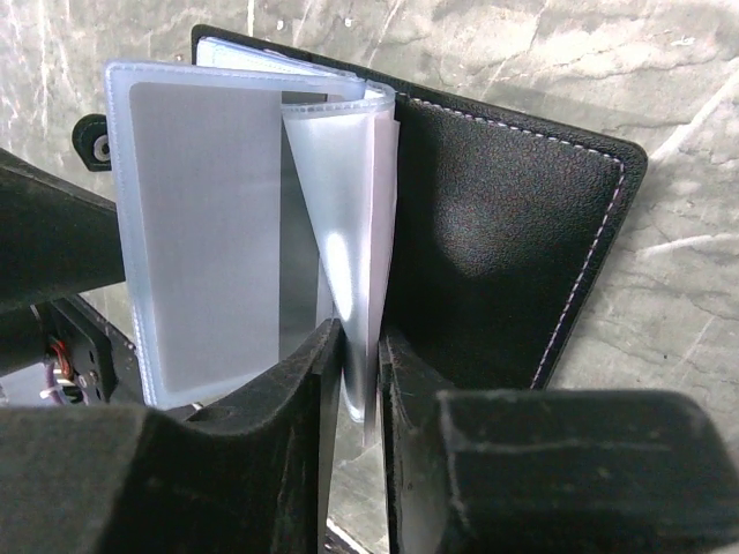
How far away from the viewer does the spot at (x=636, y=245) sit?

103mm.

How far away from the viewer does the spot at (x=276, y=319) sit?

142mm.

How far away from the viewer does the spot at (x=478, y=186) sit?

116mm.

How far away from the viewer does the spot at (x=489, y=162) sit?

112mm.

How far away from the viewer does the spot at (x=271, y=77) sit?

114mm.

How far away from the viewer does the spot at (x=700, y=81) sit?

88mm.

